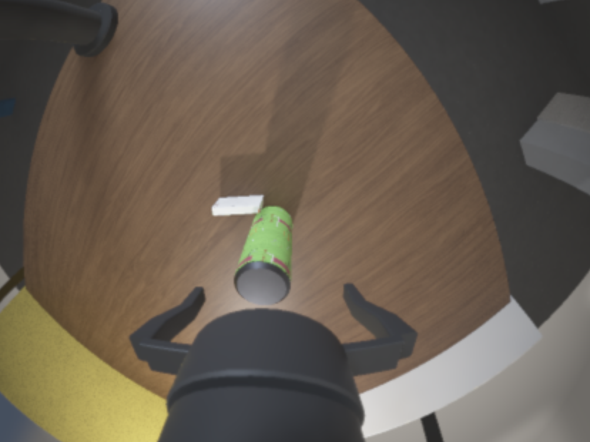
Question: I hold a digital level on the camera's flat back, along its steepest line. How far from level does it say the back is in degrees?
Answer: 25

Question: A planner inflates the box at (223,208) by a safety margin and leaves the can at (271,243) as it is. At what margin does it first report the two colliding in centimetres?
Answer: 0.6

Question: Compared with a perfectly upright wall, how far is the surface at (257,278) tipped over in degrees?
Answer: 90

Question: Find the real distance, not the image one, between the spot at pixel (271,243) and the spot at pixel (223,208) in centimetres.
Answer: 9.0

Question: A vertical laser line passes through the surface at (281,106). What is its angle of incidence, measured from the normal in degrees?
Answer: 0

